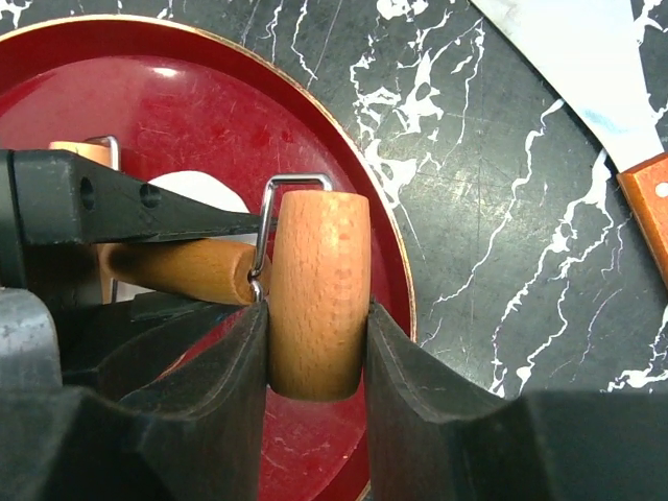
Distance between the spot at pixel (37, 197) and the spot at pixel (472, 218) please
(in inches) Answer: ~7.5 in
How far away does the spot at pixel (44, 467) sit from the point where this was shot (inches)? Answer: ~1.2 in
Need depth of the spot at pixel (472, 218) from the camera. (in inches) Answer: ~9.1 in
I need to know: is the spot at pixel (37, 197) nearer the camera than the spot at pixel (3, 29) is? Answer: yes
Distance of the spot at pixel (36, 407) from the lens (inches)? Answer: ~1.3 in
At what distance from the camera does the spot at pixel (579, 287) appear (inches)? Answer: ~9.1 in
